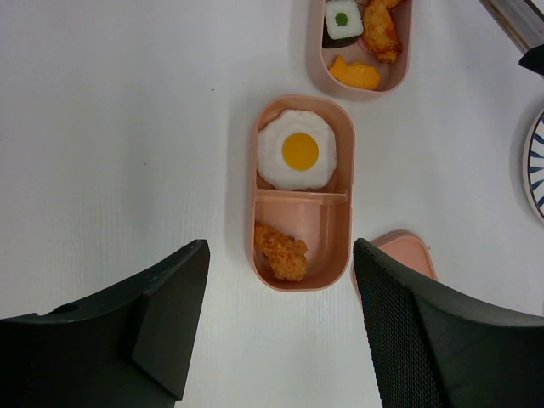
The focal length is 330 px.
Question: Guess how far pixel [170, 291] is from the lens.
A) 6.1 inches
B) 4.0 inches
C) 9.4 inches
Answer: B

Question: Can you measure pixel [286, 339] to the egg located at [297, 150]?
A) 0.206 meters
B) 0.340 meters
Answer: A

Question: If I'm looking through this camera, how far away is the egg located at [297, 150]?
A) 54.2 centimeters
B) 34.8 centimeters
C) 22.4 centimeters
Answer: B

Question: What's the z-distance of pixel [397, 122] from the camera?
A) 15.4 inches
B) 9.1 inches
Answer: A

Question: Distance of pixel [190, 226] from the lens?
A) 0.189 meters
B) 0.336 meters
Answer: B

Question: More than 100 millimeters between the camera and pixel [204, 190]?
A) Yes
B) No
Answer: A

